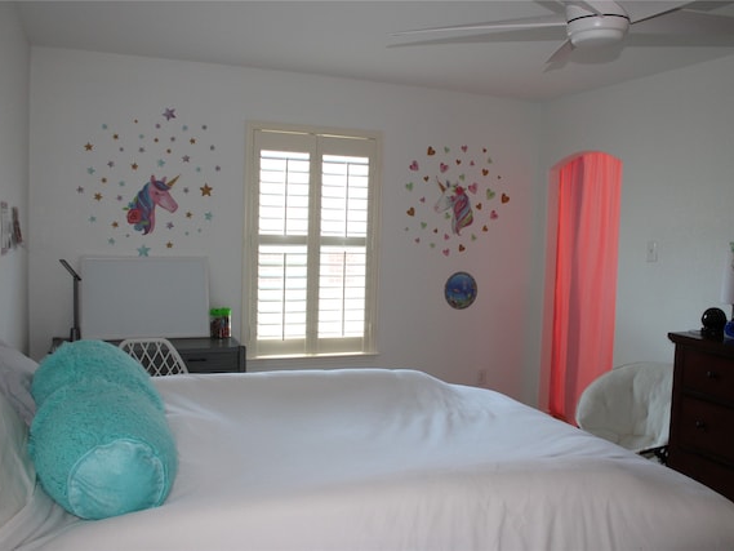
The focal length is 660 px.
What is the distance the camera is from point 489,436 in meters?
2.18

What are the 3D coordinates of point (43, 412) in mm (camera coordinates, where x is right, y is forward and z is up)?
(-788, 1614, -333)

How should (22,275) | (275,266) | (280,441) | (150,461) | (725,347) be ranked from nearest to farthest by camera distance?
(150,461) < (280,441) < (725,347) < (22,275) < (275,266)

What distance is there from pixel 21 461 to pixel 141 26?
249 cm

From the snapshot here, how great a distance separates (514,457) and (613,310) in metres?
3.18

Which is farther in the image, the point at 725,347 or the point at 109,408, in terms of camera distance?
the point at 725,347

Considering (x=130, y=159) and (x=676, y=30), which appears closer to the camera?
(x=676, y=30)

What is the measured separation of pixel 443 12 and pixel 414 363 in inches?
100

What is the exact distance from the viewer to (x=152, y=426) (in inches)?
64.8

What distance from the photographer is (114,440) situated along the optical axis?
1.49 m

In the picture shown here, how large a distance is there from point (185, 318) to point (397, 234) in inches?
60.5

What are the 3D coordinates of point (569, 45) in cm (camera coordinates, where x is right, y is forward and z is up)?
(71, 232, 80)

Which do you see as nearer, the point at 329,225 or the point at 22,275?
the point at 22,275

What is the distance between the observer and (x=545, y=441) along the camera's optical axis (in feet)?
7.07

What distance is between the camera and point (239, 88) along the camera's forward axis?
4.18 meters

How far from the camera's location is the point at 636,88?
4134 mm

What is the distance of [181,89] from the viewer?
406cm

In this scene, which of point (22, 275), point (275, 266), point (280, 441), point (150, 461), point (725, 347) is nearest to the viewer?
point (150, 461)

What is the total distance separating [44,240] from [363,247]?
1.97 meters

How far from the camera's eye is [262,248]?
4307 millimetres

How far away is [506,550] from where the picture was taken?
167 centimetres

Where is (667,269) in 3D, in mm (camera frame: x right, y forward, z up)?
(1781, 3939, 38)

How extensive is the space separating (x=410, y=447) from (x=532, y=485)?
428mm
